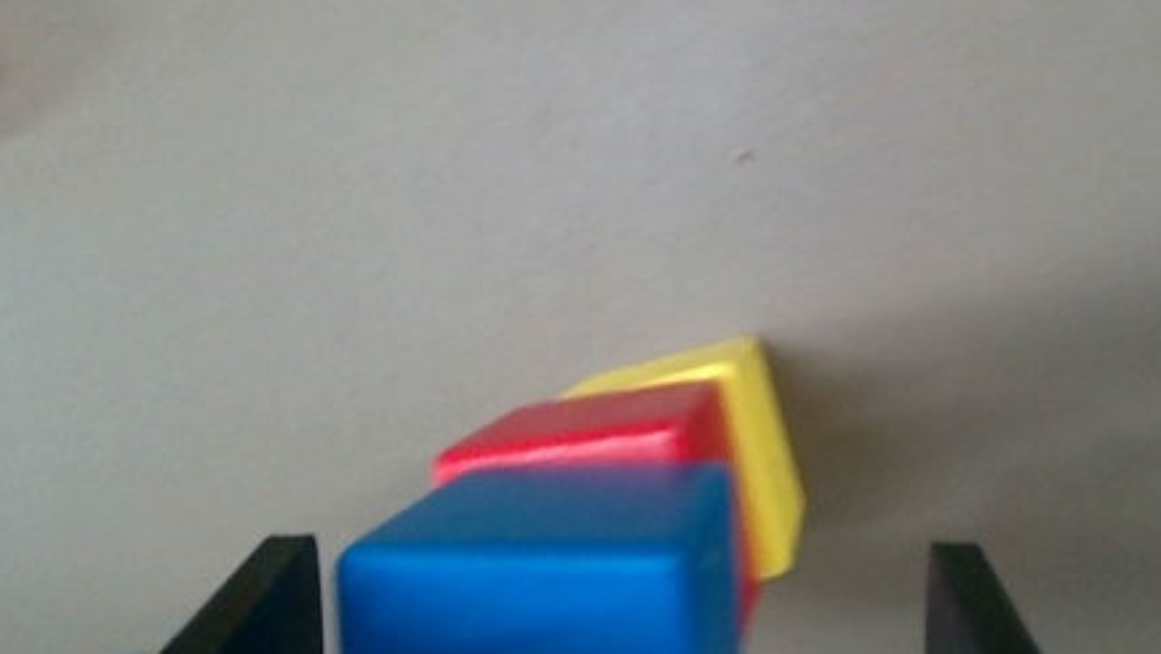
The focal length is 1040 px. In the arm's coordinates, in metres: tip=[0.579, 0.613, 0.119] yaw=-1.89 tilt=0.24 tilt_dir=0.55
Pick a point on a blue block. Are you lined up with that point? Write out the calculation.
Blue block: pixel (540, 617)
Spot straight below the gripper: (635, 569)
Error right in the picture ~ -0.008 m
Error up in the picture ~ 0.001 m
Picture right, in the arm's axes = (cos(yaw), sin(yaw)) = (cos(-1.89), sin(-1.89)) = (-0.314, -0.949)
Picture up, in the arm's axes = (-sin(yaw), cos(yaw)) = (0.949, -0.314)
Move = error right * picture right + error up * picture up = -0.008 * (-0.314, -0.949) + 0.001 * (0.949, -0.314) = (0.003, 0.007) m
Goal = tip + move = (0.579, 0.613) + (0.003, 0.007) = (0.582, 0.620) m
Distance to move = sqrt(0.003**2 + 0.007**2) = 0.008 m
Lined up (within 0.02 m)? 0.008 < 0.02, so yes
